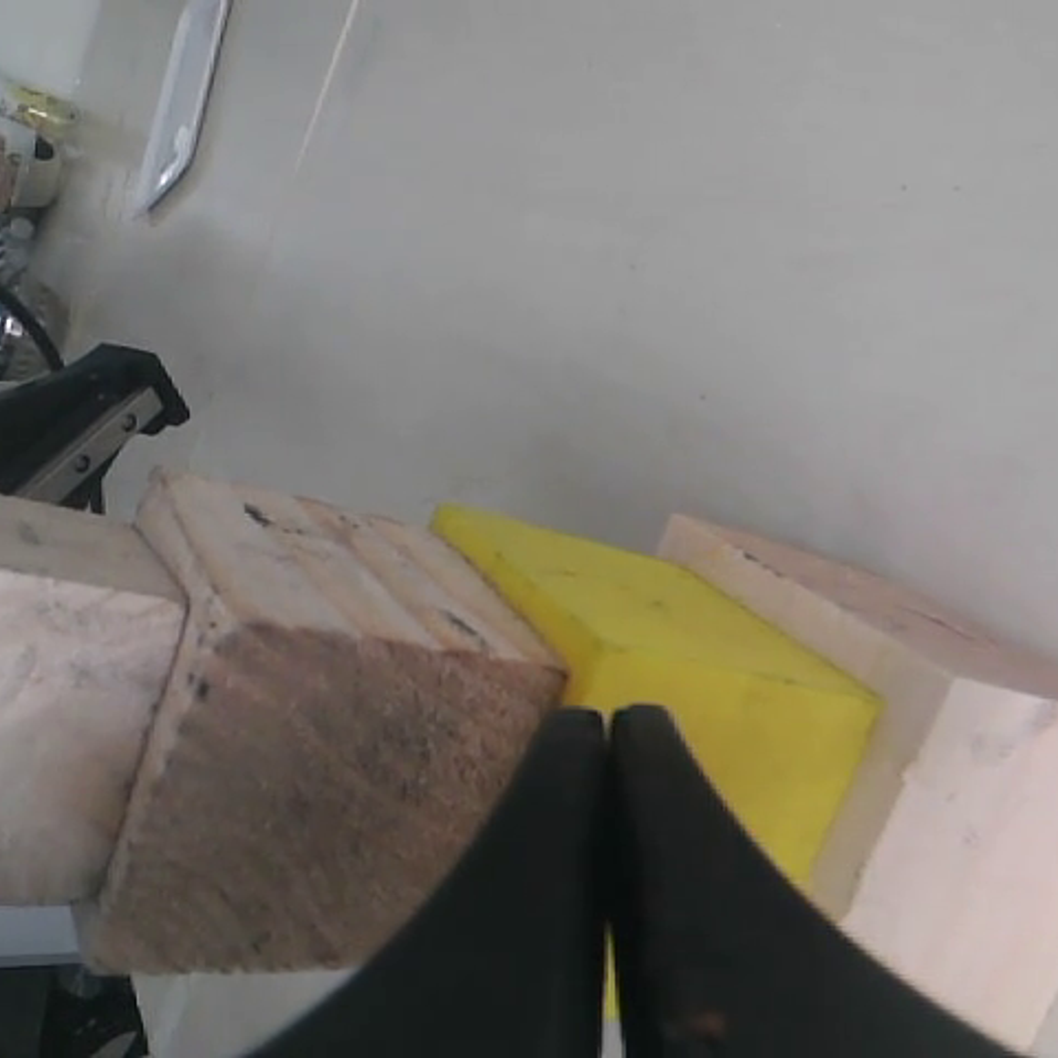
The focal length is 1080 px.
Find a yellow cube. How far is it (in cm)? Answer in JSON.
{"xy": [776, 726], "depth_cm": 16.8}
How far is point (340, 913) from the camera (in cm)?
14.4
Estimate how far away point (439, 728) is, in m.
0.14
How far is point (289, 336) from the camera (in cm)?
69.1
